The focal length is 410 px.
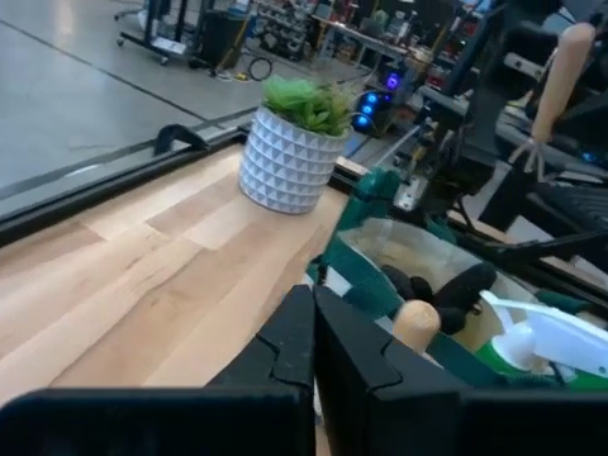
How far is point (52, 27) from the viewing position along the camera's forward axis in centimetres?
365.0

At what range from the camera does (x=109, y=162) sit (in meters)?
2.136

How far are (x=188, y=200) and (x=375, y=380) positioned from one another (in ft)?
1.623

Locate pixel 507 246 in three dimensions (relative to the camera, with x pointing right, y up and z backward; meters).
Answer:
(0.329, -0.030, -0.689)

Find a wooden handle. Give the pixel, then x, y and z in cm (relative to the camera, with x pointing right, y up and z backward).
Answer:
[416, 322], at (5.6, -4.8, -21.0)

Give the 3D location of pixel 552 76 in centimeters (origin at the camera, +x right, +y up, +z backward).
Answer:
(19.4, 11.9, -33.4)

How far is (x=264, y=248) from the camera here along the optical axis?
1.629 feet

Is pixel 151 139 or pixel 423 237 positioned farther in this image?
pixel 151 139

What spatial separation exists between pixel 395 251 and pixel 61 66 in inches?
138.13

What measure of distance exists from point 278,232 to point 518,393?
1.658 feet

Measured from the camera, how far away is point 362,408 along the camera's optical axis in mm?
64

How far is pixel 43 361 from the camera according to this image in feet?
0.909

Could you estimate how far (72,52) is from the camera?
329.3cm

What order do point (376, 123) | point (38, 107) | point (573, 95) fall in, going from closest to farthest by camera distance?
point (573, 95), point (38, 107), point (376, 123)

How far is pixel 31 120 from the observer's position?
2203 millimetres

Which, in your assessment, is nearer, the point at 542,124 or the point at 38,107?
the point at 542,124

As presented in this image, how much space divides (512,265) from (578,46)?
1.402 ft

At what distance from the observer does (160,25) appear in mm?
3945
